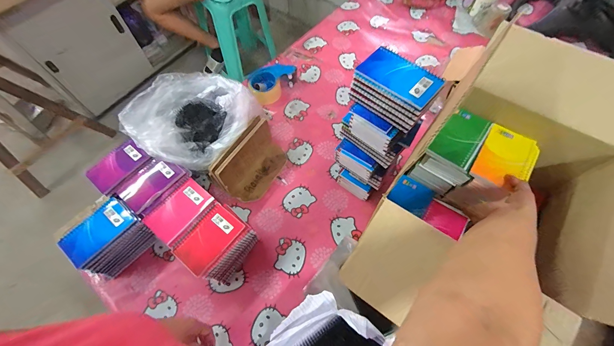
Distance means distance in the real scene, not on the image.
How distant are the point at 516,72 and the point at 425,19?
65.4 cm

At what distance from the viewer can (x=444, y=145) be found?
0.542 metres

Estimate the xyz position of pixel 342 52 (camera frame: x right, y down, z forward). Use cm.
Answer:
(12.4, -42.3, 98.2)

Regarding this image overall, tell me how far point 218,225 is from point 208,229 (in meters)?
0.021

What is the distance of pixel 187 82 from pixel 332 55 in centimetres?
51.1

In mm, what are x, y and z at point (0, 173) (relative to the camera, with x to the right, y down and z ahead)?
(-1688, 4, 1537)

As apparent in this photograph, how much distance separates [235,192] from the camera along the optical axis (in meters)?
0.714

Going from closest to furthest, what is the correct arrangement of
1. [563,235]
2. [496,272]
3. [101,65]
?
[496,272], [563,235], [101,65]

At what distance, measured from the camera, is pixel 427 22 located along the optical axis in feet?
3.458

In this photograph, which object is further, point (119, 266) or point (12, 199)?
point (12, 199)

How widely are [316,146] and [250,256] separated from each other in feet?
1.151

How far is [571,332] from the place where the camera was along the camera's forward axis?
0.335 metres

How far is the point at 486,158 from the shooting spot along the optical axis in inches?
20.66

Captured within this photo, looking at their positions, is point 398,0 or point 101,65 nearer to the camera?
point 398,0

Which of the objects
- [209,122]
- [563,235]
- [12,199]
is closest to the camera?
[563,235]

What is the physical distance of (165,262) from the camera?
0.671 meters

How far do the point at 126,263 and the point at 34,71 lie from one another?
5.210ft

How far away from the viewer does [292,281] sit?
0.648 m

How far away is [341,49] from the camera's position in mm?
987

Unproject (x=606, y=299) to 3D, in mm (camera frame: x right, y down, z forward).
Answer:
(367, 155, 342)

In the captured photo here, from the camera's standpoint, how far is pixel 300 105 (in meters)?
0.877

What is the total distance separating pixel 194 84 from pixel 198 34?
1.190 m

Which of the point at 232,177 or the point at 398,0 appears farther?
the point at 398,0
